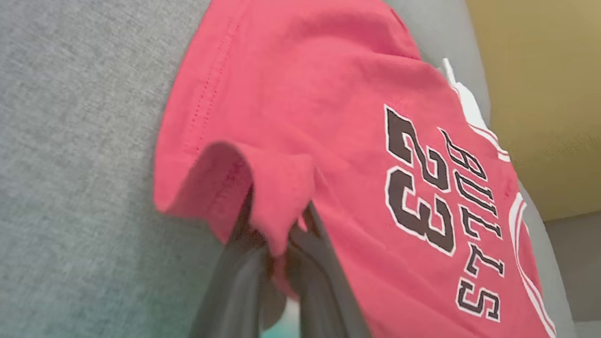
sensor-to-mustard-yellow cushion at <563, 51> distance: 0.764 meters
sensor-to-point at <558, 185> distance: 0.749 meters
sensor-to-point at <276, 42> distance: 0.183 meters
sensor-to-point at <35, 275> distance: 0.086 meters
